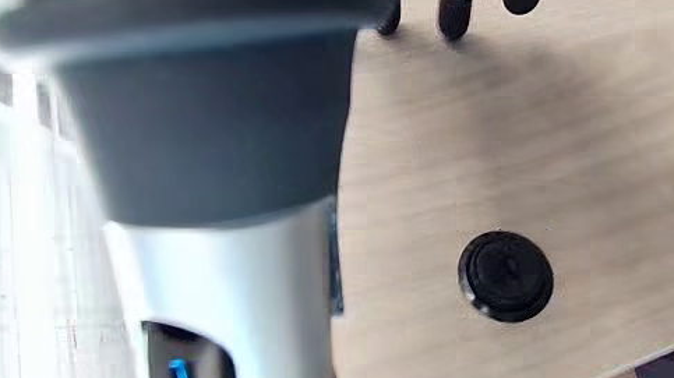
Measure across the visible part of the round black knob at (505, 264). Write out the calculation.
Actual span ≈ 3.2 cm
Endpoints: (505, 232), (505, 322)
Span in the image = 322 - 232 = 90 px
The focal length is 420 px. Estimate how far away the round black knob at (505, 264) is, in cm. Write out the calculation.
Depth = focal length * actual span / span in the image = 420 * 3.2 / 90 = 14.9 cm
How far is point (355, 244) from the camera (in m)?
0.162
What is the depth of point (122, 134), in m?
0.050
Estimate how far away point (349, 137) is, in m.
0.174
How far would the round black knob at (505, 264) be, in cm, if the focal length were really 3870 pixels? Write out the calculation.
Depth = focal length * actual span / span in the image = 3870 * 3.2 / 90 = 137.6 cm
